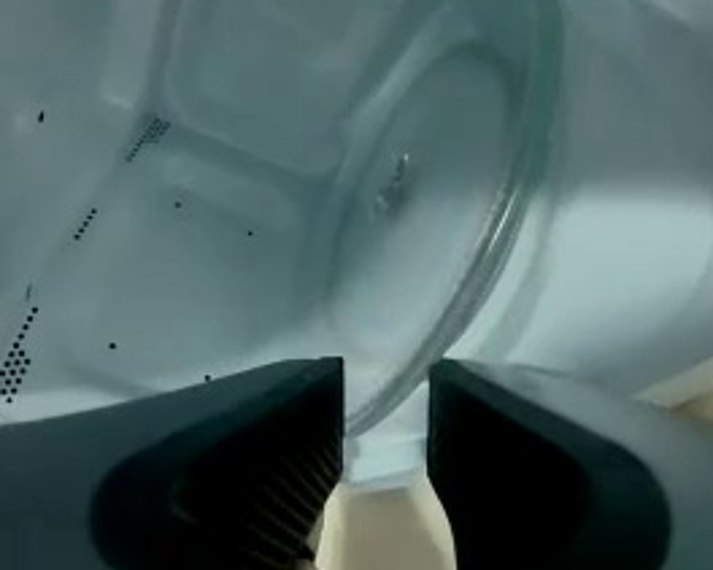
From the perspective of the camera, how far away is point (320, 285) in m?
0.298

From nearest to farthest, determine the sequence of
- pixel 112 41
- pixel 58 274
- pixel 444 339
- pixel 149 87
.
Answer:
pixel 444 339, pixel 112 41, pixel 58 274, pixel 149 87

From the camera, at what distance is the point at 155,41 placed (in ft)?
0.804

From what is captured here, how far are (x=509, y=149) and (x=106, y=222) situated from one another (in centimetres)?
27.2

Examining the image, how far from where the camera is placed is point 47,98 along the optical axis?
0.579ft

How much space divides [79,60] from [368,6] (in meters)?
0.194

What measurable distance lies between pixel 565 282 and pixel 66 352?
10.21 inches

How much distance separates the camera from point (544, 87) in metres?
0.128

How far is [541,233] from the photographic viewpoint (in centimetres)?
12.1

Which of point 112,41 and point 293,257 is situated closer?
point 112,41

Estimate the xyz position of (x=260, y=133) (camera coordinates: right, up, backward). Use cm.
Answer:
(-8.7, 13.0, -33.9)

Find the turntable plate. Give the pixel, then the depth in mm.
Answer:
[430,176], 194 mm

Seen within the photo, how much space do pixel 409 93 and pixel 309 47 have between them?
0.307 feet

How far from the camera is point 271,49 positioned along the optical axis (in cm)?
27.5

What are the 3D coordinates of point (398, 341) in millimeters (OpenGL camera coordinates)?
(18, -25, -186)

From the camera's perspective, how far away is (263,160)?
35.9 cm

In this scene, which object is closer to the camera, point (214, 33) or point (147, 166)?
point (214, 33)

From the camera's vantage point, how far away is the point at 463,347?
0.147 meters
